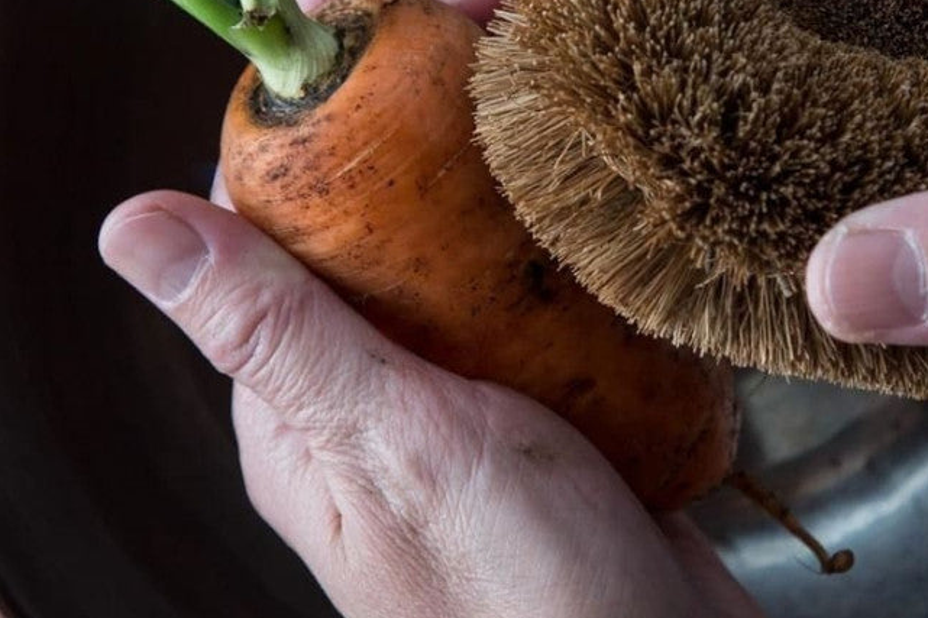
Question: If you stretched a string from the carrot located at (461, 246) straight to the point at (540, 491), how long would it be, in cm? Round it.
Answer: 4 centimeters

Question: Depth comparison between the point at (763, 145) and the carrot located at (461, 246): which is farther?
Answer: the carrot located at (461, 246)

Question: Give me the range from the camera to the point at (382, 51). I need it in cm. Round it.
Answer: 25 centimeters

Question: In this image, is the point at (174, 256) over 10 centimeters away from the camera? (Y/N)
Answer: Y

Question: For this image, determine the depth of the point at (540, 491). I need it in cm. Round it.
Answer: 25 centimeters

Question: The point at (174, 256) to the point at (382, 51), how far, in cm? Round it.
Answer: 4 centimeters

